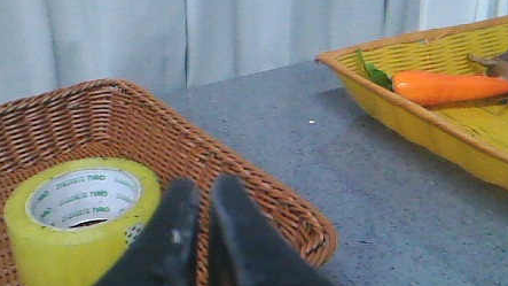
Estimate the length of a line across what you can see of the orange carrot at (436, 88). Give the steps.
Real size ~ 12.4 cm
Edge pixels: (393, 85), (504, 94)
Apparent size = sqrt((504 - 393)**2 + (94 - 85)**2) = 111 px
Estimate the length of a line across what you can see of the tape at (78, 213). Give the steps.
Real size ~ 11.3 cm
Edge pixels: (18, 272), (129, 161)
Apparent size = sqrt((129 - 18)**2 + (272 - 161)**2) = 157 px
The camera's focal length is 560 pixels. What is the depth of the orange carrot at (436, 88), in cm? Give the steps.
Distance = focal length * real size / apparent size = 560 * 12.4 / 111 = 62.6 cm
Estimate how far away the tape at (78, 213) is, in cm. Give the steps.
Distance = focal length * real size / apparent size = 560 * 11.3 / 157 = 40.3 cm
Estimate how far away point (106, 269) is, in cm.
37.5
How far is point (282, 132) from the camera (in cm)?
62.9
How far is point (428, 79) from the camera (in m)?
0.628
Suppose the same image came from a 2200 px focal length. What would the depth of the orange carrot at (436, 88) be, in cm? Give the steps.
Distance = focal length * real size / apparent size = 2200 * 12.4 / 111 = 245.8 cm
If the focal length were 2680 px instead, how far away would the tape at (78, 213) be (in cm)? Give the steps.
Distance = focal length * real size / apparent size = 2680 * 11.3 / 157 = 192.9 cm
